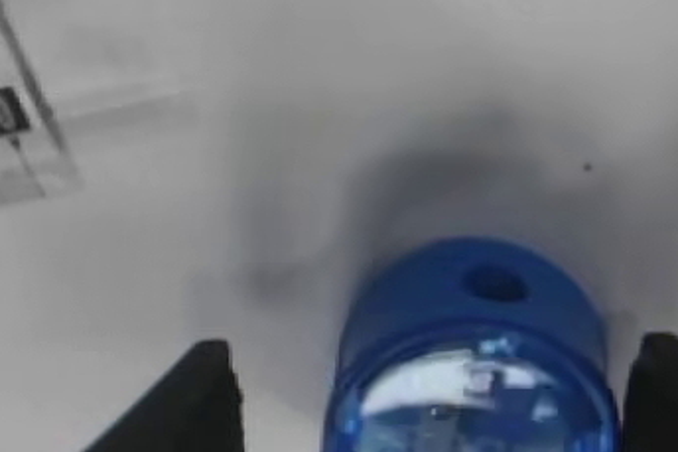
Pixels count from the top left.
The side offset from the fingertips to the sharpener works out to 0.5cm right.
